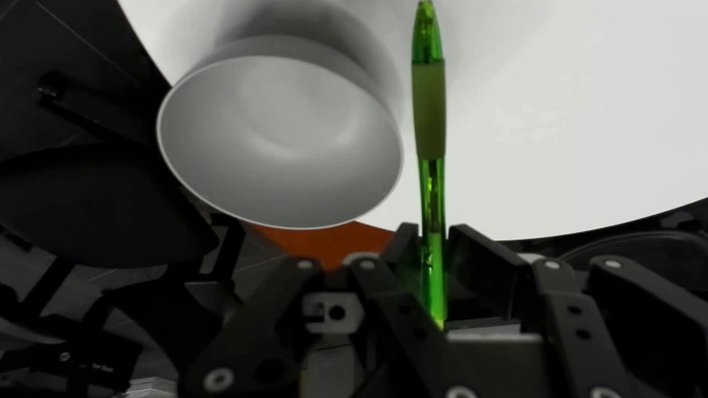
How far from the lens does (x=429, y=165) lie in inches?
5.89

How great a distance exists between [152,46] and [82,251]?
1011 millimetres

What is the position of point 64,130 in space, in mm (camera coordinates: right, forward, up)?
(-1054, 1467, 256)

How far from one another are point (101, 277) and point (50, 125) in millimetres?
1142

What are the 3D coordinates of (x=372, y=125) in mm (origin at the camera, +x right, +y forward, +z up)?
(13, 329, 61)

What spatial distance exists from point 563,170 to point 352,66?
0.26 m

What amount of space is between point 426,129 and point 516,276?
0.06 m

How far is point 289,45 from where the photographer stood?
244 mm

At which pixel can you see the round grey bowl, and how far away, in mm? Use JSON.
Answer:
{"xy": [282, 137], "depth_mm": 359}

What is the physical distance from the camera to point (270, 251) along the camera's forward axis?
1982 millimetres

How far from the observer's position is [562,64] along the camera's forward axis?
11.98 inches

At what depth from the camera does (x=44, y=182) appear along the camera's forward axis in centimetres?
87.5

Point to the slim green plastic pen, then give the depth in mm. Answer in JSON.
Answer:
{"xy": [429, 110], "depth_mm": 140}

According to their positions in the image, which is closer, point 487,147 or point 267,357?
point 267,357

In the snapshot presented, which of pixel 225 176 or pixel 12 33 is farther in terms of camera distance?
pixel 12 33

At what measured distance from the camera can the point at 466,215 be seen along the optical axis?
46.3 cm

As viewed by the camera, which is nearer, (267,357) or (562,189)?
(267,357)

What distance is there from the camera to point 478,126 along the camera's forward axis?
35.5 centimetres

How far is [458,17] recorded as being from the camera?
27.6 cm
